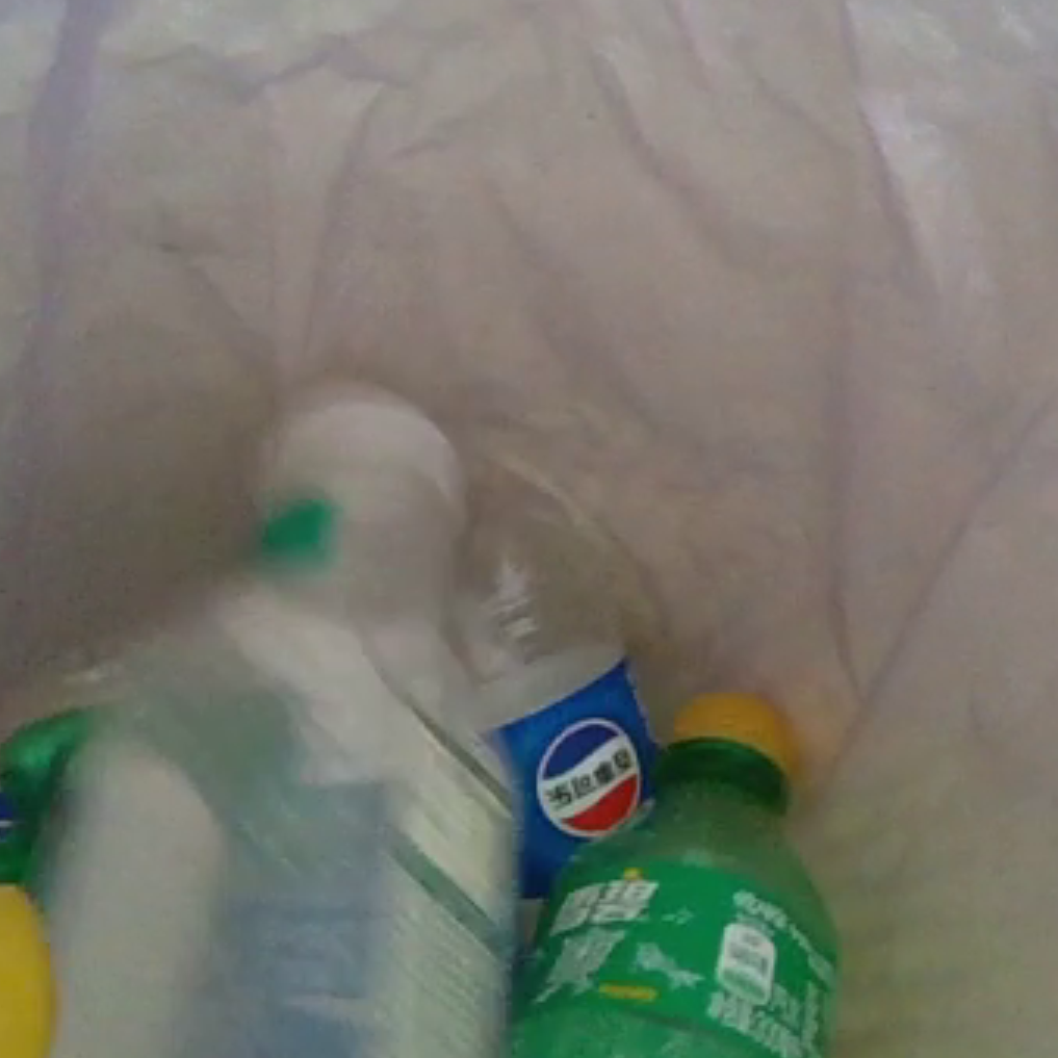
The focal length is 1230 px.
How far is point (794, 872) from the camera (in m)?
0.251
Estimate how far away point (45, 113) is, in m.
0.174
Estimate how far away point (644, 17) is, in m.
0.187
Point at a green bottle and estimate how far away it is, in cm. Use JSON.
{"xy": [681, 975], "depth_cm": 21.6}
